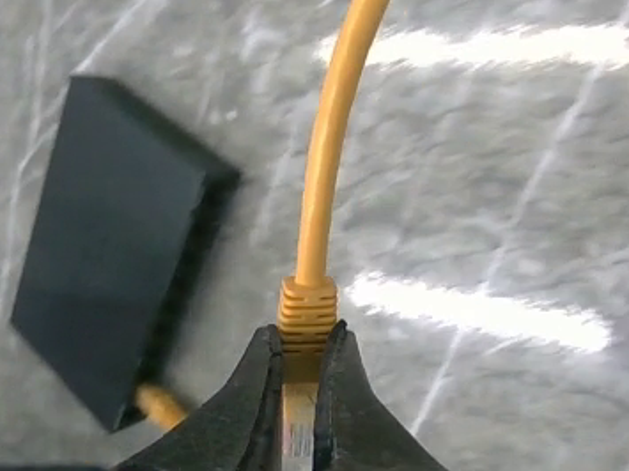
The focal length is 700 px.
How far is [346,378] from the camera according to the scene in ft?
0.364

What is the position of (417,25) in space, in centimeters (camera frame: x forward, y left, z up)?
(26.4, -3.9, 7.9)

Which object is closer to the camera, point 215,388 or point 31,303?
point 215,388

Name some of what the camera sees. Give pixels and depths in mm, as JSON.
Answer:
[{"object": "orange plug", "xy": [305, 312], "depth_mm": 140}]

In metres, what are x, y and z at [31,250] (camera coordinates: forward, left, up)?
(0.385, 0.155, -0.009)

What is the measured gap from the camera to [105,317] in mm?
356

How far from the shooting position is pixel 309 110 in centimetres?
29.7

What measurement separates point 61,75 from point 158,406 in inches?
7.45

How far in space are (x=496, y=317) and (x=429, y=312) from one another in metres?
0.028

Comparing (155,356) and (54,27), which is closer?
(155,356)

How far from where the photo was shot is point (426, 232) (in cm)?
27.2

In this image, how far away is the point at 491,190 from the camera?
0.255 meters

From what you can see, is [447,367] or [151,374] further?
[151,374]

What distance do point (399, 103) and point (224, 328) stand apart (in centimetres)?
14.2

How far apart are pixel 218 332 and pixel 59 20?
7.61 inches

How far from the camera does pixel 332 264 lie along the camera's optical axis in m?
0.299

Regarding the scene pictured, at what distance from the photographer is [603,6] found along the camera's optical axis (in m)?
0.225

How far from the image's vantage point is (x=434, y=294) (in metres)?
0.273
